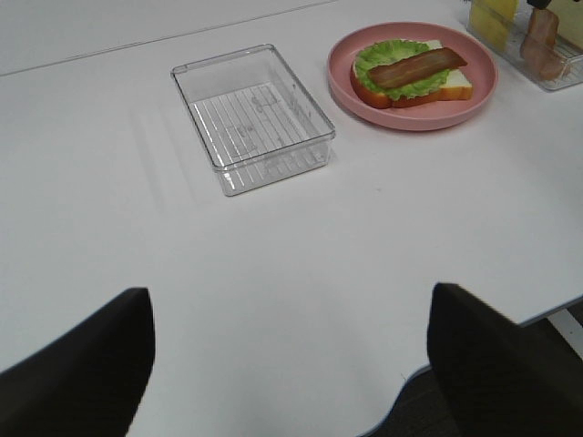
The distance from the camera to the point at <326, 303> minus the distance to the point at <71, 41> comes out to -29.3 centimeters.
